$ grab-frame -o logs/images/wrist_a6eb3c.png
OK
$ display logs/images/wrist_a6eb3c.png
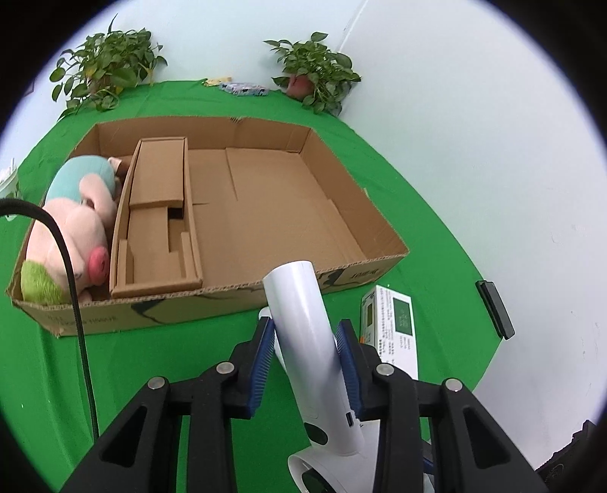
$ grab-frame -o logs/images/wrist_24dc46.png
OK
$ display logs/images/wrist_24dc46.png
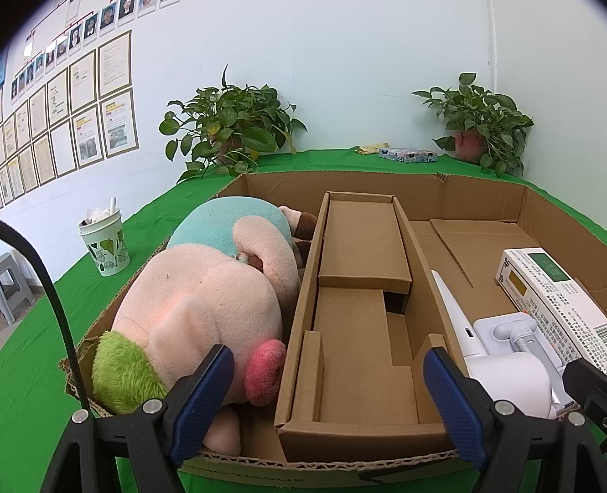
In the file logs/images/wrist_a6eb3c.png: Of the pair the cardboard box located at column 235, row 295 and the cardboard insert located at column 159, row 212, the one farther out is the cardboard insert.
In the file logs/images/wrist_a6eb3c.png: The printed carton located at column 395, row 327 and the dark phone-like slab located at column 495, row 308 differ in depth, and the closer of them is the printed carton.
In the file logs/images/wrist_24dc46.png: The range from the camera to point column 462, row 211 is 13.7 inches.
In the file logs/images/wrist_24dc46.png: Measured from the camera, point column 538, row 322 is 6.1 inches away.
